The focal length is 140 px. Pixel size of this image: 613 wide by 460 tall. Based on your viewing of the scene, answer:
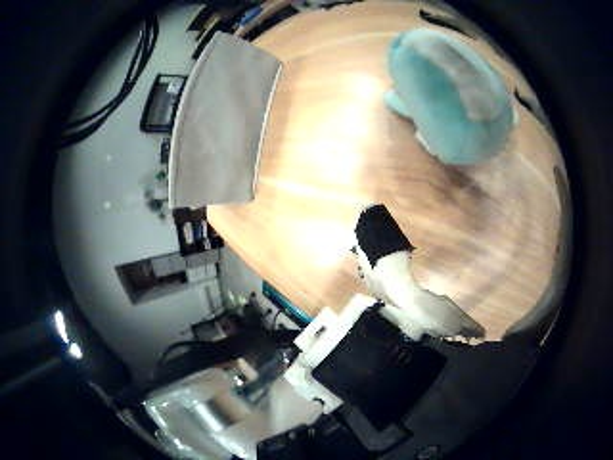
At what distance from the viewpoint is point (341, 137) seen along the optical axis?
0.520 feet

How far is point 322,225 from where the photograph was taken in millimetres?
196

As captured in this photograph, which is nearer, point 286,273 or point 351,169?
point 351,169

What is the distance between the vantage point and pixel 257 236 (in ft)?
0.98

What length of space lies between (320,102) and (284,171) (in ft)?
0.39

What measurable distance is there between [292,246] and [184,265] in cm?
297.4

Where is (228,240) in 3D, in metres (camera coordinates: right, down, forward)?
(-0.238, 0.043, 0.411)

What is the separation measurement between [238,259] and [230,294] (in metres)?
1.22

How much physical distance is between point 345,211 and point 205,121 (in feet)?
0.80

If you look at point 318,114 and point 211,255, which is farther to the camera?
point 211,255

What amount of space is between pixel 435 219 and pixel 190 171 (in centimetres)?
31.9

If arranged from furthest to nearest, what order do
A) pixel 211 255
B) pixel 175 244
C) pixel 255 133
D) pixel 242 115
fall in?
pixel 211 255 → pixel 175 244 → pixel 255 133 → pixel 242 115

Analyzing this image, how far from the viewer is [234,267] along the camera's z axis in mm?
2283

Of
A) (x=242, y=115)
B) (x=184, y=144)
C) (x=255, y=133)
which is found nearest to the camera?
(x=184, y=144)

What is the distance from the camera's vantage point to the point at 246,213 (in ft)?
1.04

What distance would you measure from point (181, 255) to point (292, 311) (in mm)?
2539

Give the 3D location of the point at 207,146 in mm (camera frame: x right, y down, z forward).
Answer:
(-154, -124, 179)

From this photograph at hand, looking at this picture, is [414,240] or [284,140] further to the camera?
[284,140]

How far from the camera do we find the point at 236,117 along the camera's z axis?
0.19 m

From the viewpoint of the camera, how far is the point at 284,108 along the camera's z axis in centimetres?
20.5

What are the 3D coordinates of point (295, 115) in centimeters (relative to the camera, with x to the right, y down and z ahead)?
(-1.7, -17.5, 19.4)

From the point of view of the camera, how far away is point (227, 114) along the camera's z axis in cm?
17.6

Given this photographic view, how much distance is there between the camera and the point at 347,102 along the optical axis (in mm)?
143
